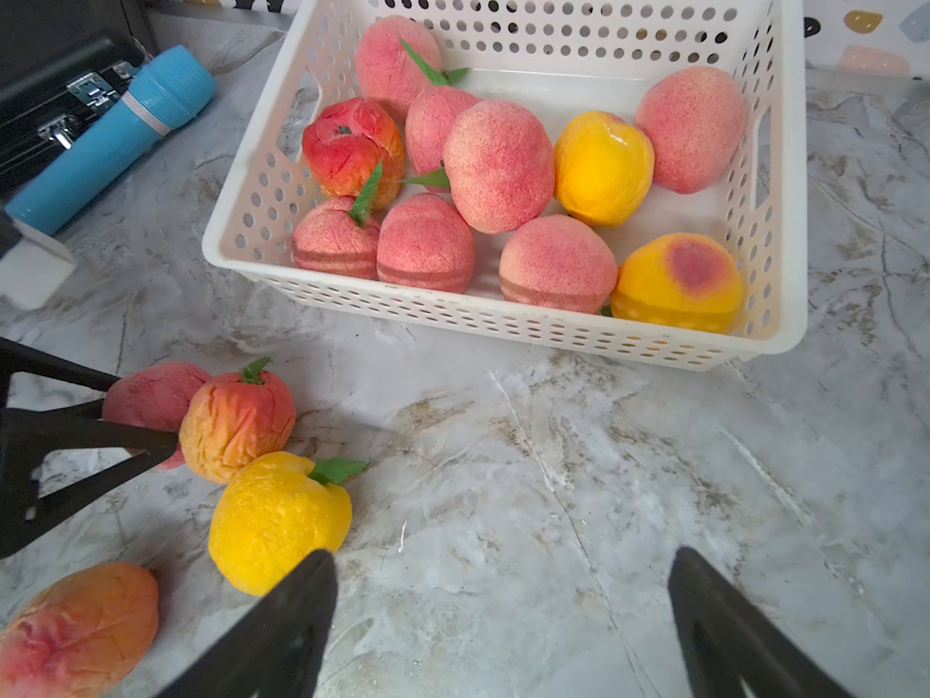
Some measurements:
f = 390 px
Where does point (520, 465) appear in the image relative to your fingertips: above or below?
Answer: Above
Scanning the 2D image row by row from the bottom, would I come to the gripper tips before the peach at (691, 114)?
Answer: Yes
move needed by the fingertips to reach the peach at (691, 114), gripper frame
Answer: Right by 116 mm; up by 100 mm; forward by 218 mm
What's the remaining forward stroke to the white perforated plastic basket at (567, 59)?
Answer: 336 mm
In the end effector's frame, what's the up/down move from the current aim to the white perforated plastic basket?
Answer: Up by 143 mm
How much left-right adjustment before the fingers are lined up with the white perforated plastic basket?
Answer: Right by 51 mm
